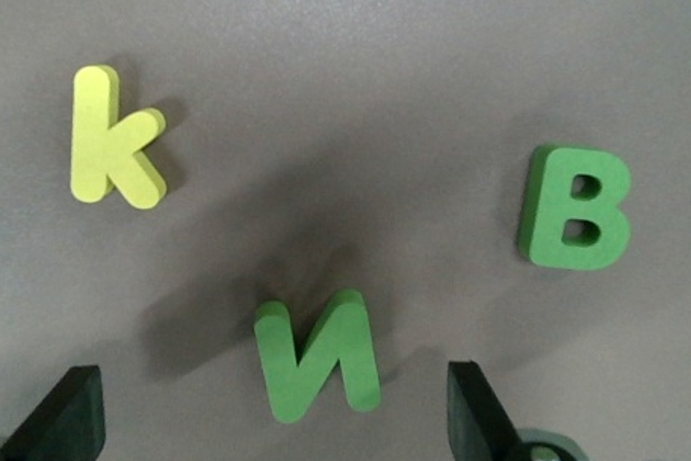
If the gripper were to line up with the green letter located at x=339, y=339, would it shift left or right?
I'm going with right.
